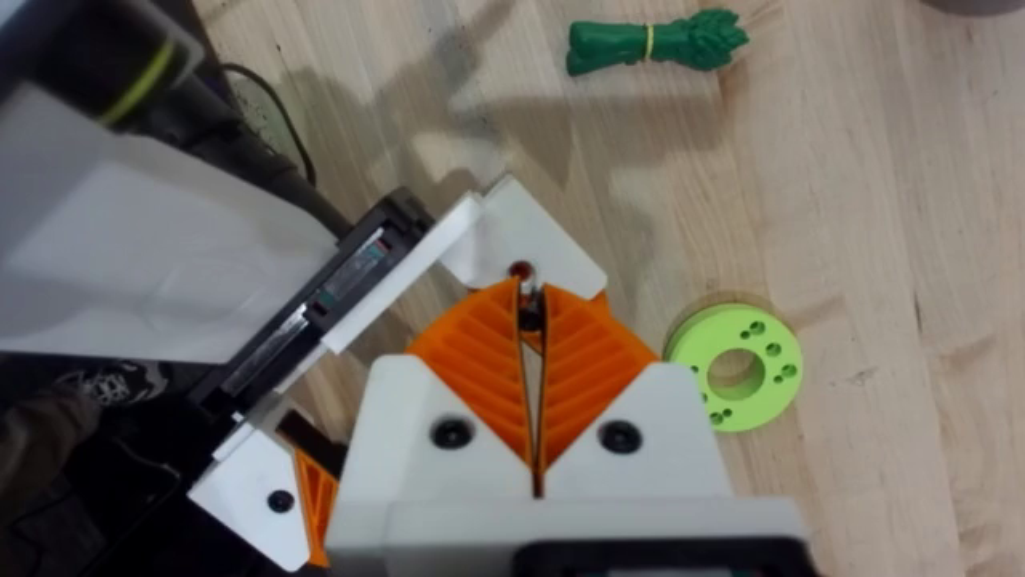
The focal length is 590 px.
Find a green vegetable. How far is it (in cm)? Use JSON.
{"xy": [657, 40], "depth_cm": 32.6}
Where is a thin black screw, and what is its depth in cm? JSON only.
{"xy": [527, 300], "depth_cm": 18.6}
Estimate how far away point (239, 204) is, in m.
0.155
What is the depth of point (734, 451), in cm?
42.4
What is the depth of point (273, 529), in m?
0.229
